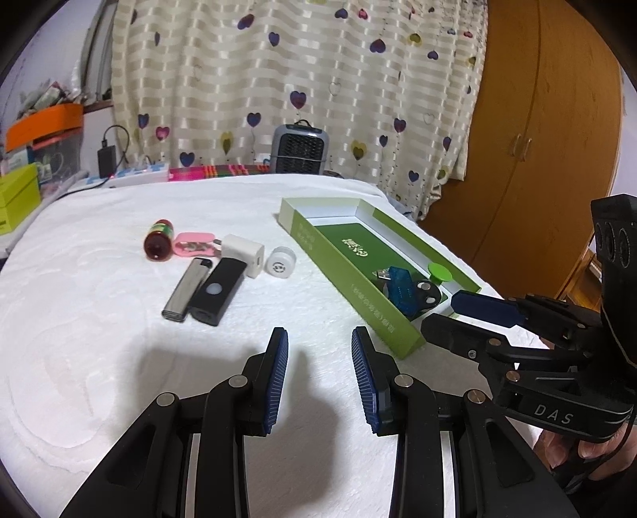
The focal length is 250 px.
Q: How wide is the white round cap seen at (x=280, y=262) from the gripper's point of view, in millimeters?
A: My estimate is 28mm.
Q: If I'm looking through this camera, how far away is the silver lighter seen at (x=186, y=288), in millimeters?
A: Roughly 191mm.
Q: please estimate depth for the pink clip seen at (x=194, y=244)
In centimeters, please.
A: Approximately 23.3cm.
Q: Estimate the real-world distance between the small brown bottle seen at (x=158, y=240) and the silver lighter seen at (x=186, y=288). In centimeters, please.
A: My estimate is 6.4cm.
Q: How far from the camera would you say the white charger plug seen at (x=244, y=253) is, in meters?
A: About 0.220m.
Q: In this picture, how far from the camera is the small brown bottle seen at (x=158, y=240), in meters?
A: Depth: 0.204m.
